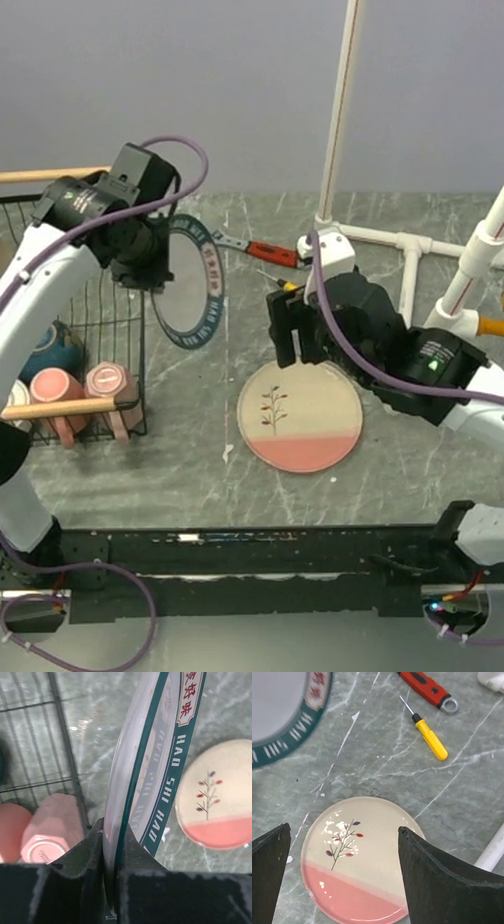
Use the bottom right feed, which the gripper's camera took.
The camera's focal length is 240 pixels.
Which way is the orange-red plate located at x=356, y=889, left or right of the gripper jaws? My answer: right.
